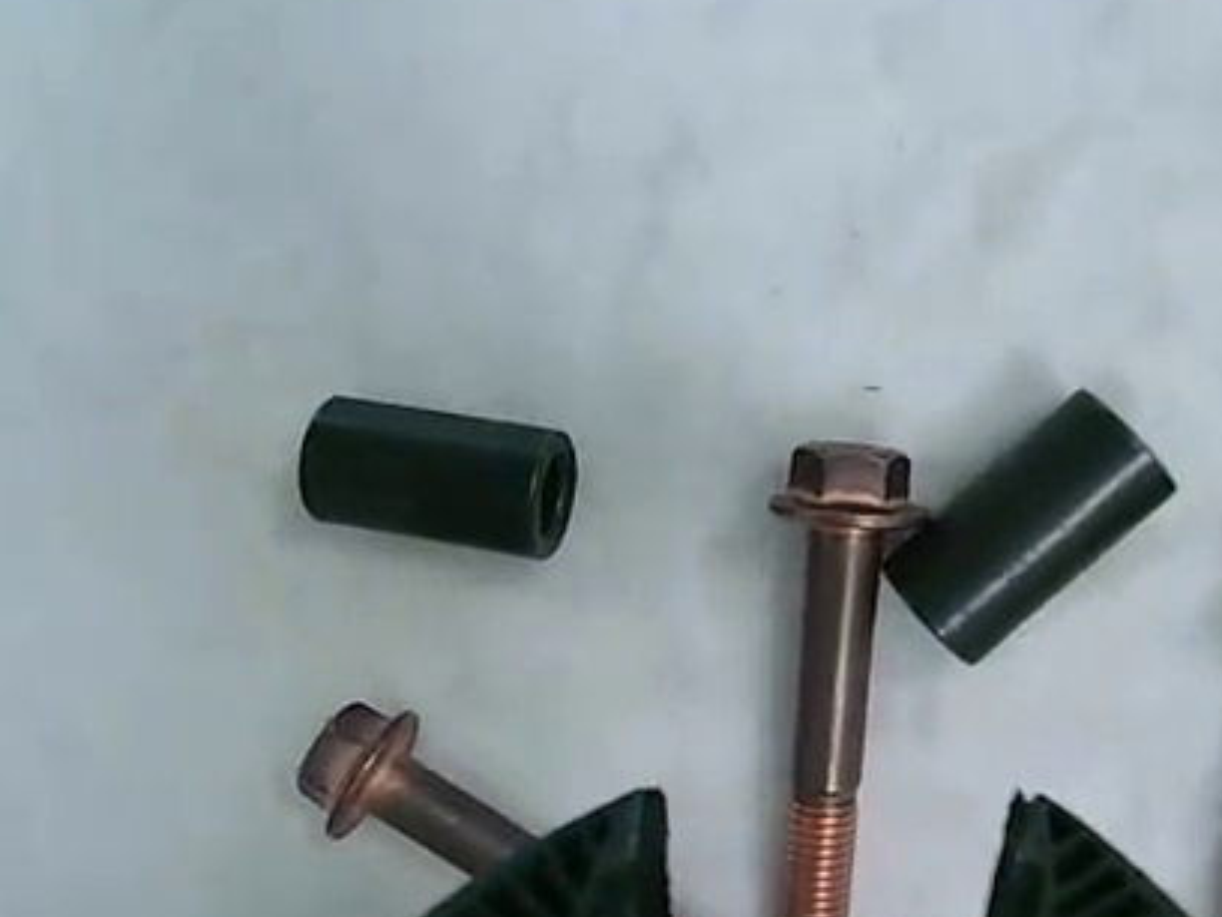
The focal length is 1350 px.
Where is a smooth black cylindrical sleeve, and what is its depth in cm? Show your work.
Pixel: (453, 477)
Edge pixels: (300, 451), (572, 499)
Span in the image = sqrt((572 - 300)^2 + (499 - 451)^2) = 276 px
Physical span: about 3.7 cm
Depth = focal length * physical span / span in the image = 1350 * 3.7 / 276 = 18.1 cm
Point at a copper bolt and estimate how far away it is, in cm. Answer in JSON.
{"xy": [360, 774], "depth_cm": 19.1}
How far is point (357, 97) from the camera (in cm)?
19.0
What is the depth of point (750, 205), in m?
0.18
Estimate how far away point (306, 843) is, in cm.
20.7
